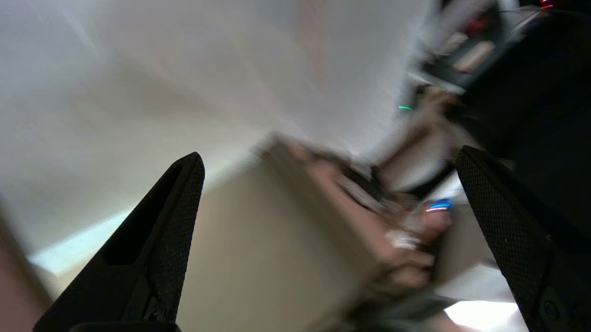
[request] Report the point-to-point distance between the surface at <129, 77> and the surface at <184, 137>. I need it in centimetres. Format: JSON
[reply] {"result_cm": 22.9}
[request] Please estimate how far the surface at <34, 306> lies from the surface at <122, 167>. I need it in centimetres. Format: JSON
[reply] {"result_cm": 28.7}
[request] checking depth order, the surface at <49, 105> or the surface at <122, 167> nearer the camera? Format: JSON
[reply] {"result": "surface at <49, 105>"}
[request] Give the depth of the surface at <16, 151> relative to the camera. I need it in centimetres. Format: JSON
[reply] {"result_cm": 43.6}
[request] How much more depth does the surface at <184, 137> have than the surface at <2, 245>? I need it in centimetres. Format: JSON
[reply] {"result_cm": 27.6}
[request] Checking: how far is the surface at <16, 151> from the surface at <2, 245>? I need it in centimetres. Format: JSON
[reply] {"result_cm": 12.1}
[request] What is the depth value of the surface at <129, 77>? I need it in centimetres. Format: JSON
[reply] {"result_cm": 45.2}
[request] Would the surface at <34, 306> be more than 19 cm from the camera in this shot? Format: JSON
[reply] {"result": true}
